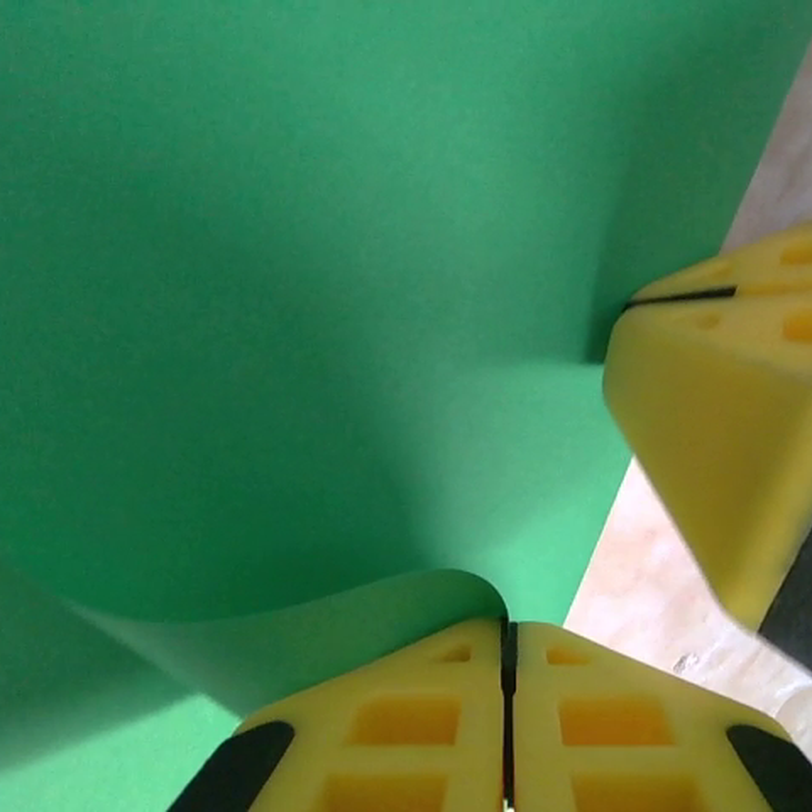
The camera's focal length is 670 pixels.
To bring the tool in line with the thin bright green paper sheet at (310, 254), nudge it left.
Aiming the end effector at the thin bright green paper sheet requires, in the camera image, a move up.
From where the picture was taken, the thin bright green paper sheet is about seven centimetres away.
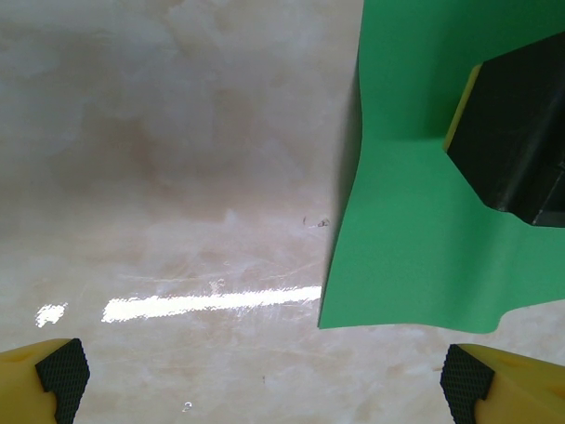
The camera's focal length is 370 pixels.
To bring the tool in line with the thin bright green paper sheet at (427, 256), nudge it right.
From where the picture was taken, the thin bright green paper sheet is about nineteen centimetres away.
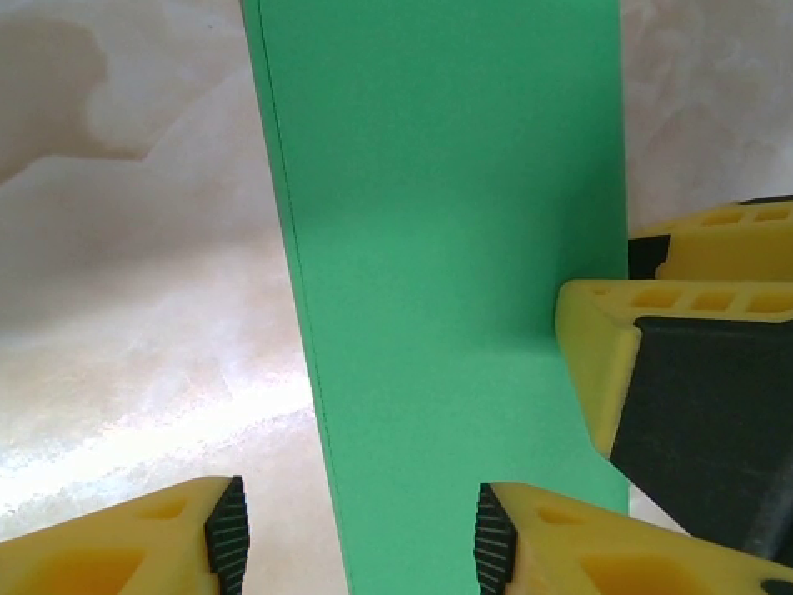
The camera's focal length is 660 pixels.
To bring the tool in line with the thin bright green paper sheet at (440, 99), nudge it right.
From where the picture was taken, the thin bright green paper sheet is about fifteen centimetres away.
